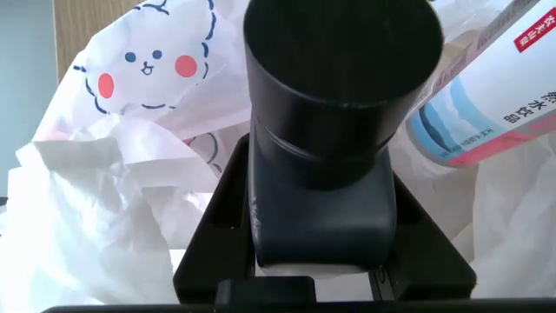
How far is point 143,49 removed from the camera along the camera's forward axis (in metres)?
0.138

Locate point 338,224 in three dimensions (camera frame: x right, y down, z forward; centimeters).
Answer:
(1.5, 1.7, 6.9)

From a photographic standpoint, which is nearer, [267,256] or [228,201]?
[267,256]

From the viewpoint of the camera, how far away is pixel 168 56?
0.474ft

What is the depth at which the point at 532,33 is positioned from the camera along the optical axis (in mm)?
101

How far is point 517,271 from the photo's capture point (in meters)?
0.144

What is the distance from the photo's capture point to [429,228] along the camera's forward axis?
0.268 feet

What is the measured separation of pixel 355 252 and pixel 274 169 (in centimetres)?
2.9

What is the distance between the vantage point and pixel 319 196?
0.231 feet

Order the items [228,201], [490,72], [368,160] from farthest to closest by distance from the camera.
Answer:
1. [490,72]
2. [228,201]
3. [368,160]

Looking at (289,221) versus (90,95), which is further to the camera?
(90,95)

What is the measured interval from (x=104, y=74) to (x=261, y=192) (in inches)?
4.18

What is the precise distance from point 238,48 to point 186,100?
40 mm

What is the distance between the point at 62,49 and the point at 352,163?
297 mm

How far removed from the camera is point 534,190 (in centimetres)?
16.1

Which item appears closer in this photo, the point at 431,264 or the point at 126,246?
the point at 431,264

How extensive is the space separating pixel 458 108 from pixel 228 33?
12.3cm

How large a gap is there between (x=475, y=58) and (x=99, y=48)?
0.168 meters

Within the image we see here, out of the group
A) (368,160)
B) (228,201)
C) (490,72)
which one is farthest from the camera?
(490,72)

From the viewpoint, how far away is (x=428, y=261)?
7.3cm

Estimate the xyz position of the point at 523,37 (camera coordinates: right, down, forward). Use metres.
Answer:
(0.091, -0.043, 0.104)

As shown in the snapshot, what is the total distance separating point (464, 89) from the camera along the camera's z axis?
133 mm

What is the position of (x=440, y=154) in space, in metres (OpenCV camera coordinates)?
(0.098, -0.001, 0.171)
